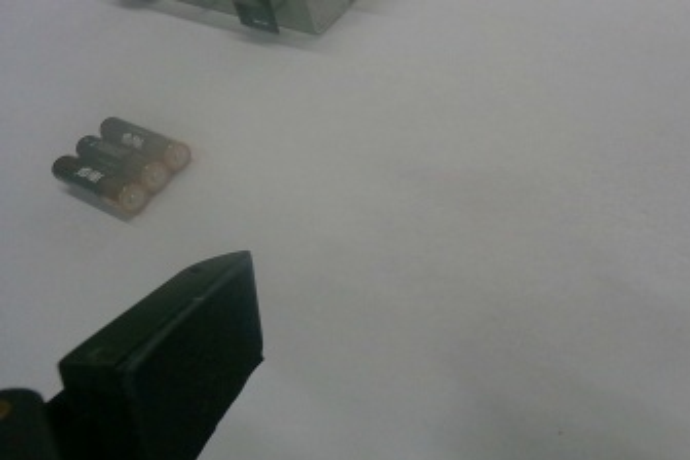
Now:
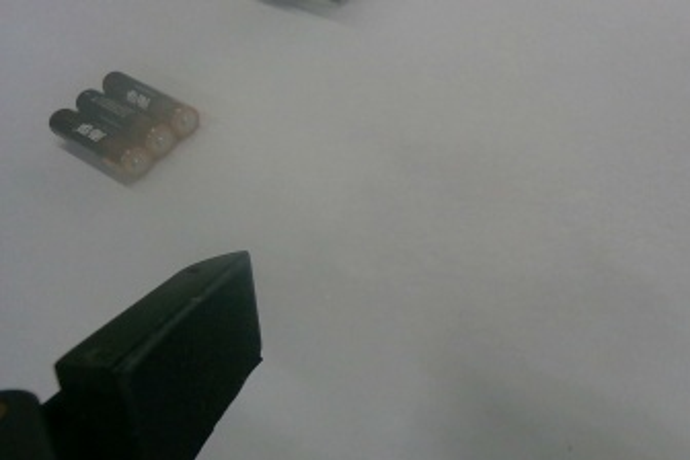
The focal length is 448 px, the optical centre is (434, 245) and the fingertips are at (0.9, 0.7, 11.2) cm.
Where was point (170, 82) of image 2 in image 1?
[163, 121]
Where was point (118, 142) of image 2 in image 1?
[115, 181]
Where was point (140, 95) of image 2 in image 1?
[135, 136]
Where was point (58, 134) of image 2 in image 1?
[61, 180]
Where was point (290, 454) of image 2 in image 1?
[296, 459]
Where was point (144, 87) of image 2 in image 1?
[138, 128]
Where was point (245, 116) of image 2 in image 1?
[234, 146]
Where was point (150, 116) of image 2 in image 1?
[145, 154]
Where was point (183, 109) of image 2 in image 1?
[175, 146]
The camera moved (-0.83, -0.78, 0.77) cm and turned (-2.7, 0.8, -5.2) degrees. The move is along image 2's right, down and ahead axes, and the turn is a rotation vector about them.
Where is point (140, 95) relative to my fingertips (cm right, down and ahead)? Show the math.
In image 1: (135, 136)
Lens distortion: small
Without the rotation = (135, 136) rotated by (2.7, -0.8, 5.2) degrees = (134, 84)
Shift in y = 84 − 95 = -11 px
Pixels from centre = 84 − 245 = -161 px
Depth = (focal length × move down − pixels from centre × move ahead) / shift = (448 × (-0.78) − (-161) × 0.77) / (-11) = (-349.44 − (-123.97)) / (-11) = -225.47 / (-11) = 20.5 cm
Right of the camera ≈ -13.6 cm
Down from the camera ≈ -7.0 cm
Offset = (right, down, depth) − fingertips = (-13.6, -7.0, 20.5) − (0.9, 0.7, 11.2) = (-14.5, -7.7, 9.3) cm
If I closed now, would that point be between the fingertips? no
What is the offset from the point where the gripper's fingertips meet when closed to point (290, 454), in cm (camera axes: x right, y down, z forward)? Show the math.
In image 1: (296, 459)
Lens distortion: small
Without the rotation = (296, 459) rotated by (2.7, -0.8, 5.2) degrees = (274, 421)
Shift in y = 421 − 454 = -33 px
Pixels from centre = 421 − 245 = 176 px
Depth = (focal length × move down − pixels from centre × move ahead) / shift = (448 × (-0.78) − 176 × 0.77) / (-33) = (-349.44 − 135.52) / (-33) = -484.96 / (-33) = 14.7 cm
Right of the camera = (x − centre x) × depth / focal length = (290 − 434) × 14.7 / 448 = -4.7 cm
Down from the camera = (y − centre y) × depth / focal length = (454 − 245) × 14.7 / 448 = 6.9 cm
Offset = (right, down, depth) − fingertips = (-4.7, 6.9, 14.7) − (0.9, 0.7, 11.2) = (-5.6, 6.2, 3.5) cm
If I closed now, would that point be between the fingertips? no
